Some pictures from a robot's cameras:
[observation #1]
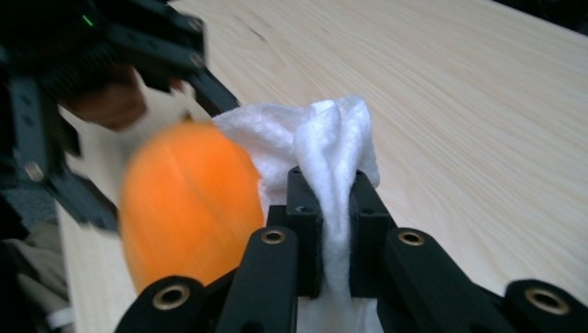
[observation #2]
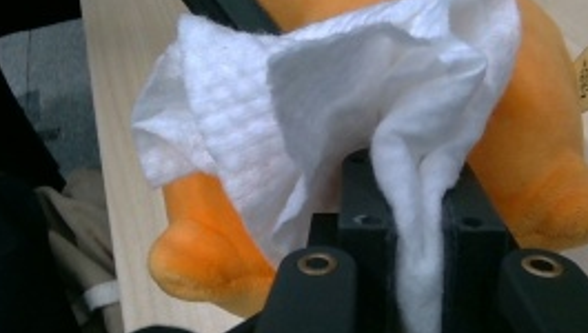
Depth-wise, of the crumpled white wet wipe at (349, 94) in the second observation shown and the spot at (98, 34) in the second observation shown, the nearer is the crumpled white wet wipe at (349, 94) in the second observation shown.
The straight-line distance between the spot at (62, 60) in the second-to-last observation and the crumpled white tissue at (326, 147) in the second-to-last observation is 141 millimeters.
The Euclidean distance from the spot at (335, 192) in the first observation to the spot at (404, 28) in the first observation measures 399 millimeters.
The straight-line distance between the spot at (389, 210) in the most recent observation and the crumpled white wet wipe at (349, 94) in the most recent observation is 23 millimeters.
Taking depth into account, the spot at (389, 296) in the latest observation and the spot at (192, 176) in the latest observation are 54 millimeters apart.
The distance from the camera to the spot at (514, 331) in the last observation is 61 millimeters.
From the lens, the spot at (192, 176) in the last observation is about 111 millimeters away.
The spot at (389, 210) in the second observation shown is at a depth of 81 millimeters.
